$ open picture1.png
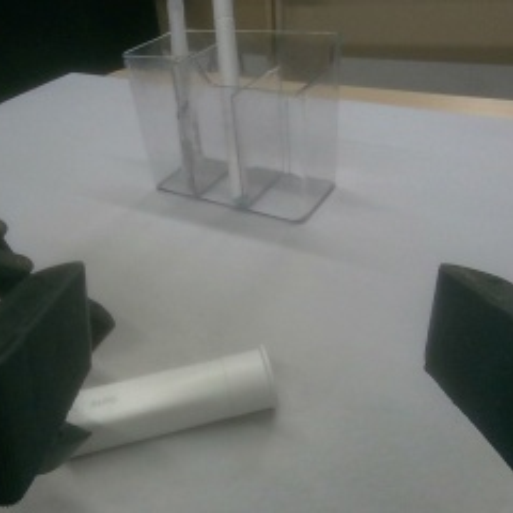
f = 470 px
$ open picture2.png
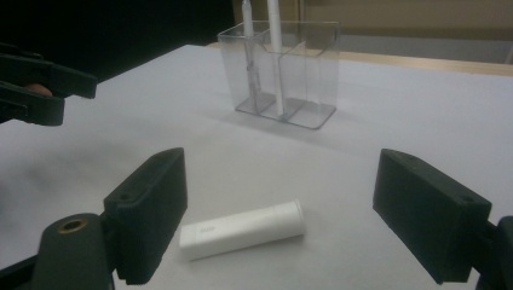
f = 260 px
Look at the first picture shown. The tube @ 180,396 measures 24 mm across.
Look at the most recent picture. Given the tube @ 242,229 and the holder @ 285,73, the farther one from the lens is the holder.
